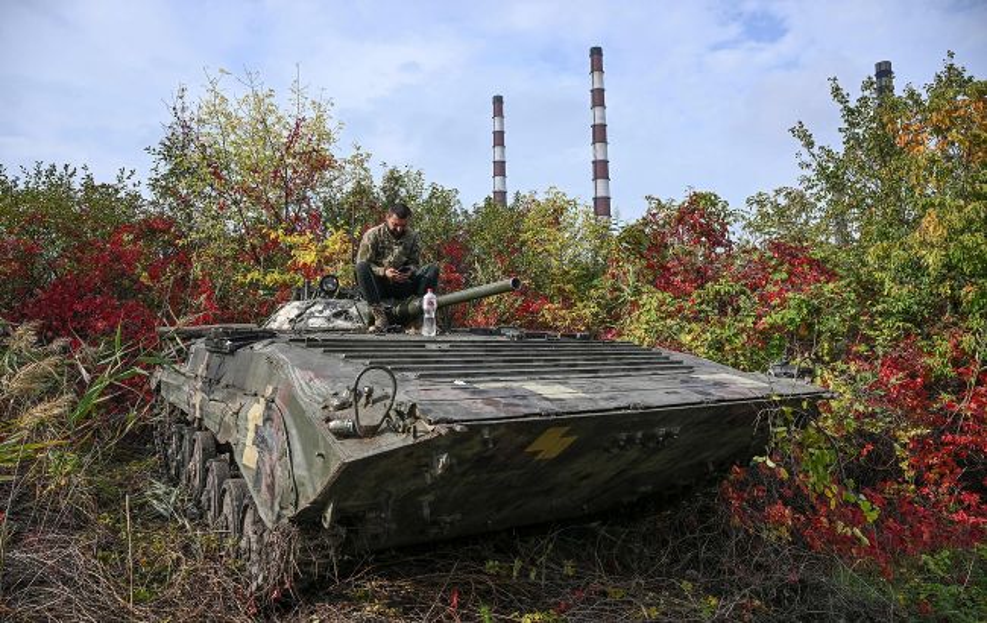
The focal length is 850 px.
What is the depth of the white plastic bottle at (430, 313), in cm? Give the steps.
Endpoints: (429, 289), (429, 336)
Real size ≈ 34.9 cm
Size in the image = 336 − 289 = 47 px
Depth = focal length × real size / size in the image = 850 × 34.9 / 47 = 631.2 cm
